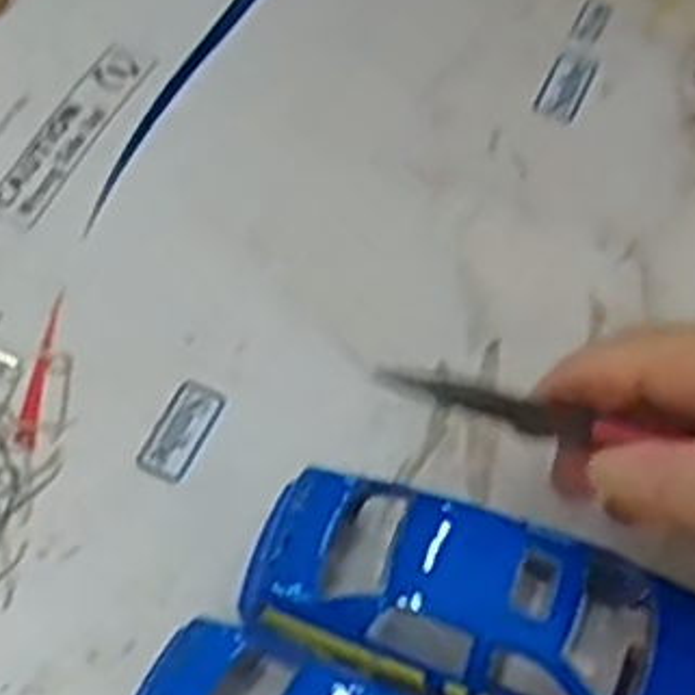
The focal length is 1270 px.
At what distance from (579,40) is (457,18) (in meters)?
0.046

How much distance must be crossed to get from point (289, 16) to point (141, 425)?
0.624ft

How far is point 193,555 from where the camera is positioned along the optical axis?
13.70 inches

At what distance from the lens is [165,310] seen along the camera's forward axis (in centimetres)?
40.0

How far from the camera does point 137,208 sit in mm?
422

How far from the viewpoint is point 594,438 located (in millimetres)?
318

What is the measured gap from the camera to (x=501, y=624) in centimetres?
30.9

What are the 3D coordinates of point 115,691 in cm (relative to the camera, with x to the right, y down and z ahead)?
(-6.0, 9.0, 32.6)

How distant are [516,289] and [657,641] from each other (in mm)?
128

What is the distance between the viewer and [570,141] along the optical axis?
461 millimetres

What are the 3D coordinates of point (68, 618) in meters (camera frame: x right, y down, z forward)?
(-0.075, 0.073, 0.336)

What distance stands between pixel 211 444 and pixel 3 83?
0.169 m

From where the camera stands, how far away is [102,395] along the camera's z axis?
379 mm

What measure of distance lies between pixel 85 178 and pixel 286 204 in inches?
2.74

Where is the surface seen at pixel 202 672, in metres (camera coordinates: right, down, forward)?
(-0.035, 0.078, 0.300)

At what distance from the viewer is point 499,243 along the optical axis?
427 mm

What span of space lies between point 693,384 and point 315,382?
11.8cm

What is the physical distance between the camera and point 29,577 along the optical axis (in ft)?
1.120
